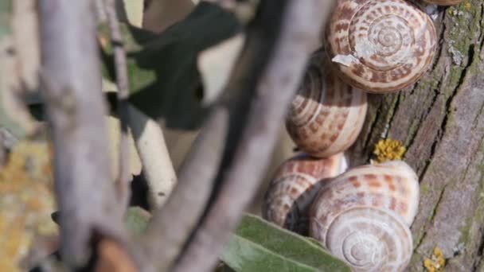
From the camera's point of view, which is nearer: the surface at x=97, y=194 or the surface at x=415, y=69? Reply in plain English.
Looking at the surface at x=97, y=194 and the surface at x=415, y=69, the camera sits closer to the surface at x=97, y=194.
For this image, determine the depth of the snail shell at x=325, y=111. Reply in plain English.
In this image, the depth of the snail shell at x=325, y=111 is roughly 167 millimetres.
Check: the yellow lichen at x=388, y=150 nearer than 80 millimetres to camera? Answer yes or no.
No.
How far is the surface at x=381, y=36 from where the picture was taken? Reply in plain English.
The range from the camera to the surface at x=381, y=36 is 158 millimetres.
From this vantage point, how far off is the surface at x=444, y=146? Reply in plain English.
Along the camera's viewing axis, the surface at x=444, y=146 is 158 millimetres out.
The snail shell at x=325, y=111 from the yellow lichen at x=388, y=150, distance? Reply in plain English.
Measured point to point, the snail shell at x=325, y=111 and the yellow lichen at x=388, y=150 are 12 millimetres apart.
